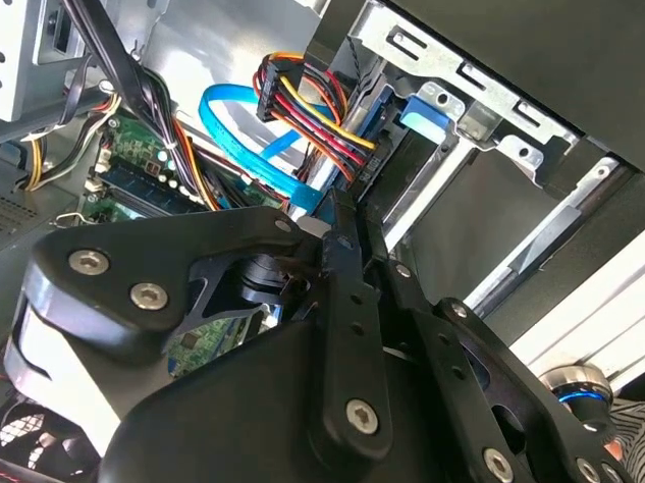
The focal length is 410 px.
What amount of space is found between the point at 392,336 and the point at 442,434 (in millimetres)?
36

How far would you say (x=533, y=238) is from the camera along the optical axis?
15.2cm

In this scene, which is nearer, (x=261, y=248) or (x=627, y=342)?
(x=261, y=248)

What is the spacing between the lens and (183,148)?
24.9cm

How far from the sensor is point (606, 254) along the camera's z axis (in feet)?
0.471

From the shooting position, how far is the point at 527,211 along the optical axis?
0.168 meters

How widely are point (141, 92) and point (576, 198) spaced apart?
211 millimetres

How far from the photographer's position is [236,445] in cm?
6.0

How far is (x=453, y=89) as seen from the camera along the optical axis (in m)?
0.137

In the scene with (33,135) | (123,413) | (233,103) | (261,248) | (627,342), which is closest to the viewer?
(123,413)

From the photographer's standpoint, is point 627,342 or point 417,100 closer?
point 417,100

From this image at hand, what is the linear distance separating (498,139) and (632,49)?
44 mm

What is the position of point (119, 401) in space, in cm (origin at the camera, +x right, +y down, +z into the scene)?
(-3.3, 2.6, 6.6)

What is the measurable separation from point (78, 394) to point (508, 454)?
0.077 metres

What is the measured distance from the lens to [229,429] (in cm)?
6.2

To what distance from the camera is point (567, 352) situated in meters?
0.392

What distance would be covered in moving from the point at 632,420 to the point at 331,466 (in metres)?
0.808

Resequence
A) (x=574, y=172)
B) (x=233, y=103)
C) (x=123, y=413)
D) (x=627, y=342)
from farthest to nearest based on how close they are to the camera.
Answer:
1. (x=627, y=342)
2. (x=233, y=103)
3. (x=574, y=172)
4. (x=123, y=413)

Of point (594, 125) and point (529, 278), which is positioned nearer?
point (594, 125)

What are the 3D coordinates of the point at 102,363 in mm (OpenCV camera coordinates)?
(-38, 21, 70)

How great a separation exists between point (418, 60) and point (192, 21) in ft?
0.715

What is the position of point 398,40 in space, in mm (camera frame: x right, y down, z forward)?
(23, -61, 122)

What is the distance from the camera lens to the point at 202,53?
0.288 metres
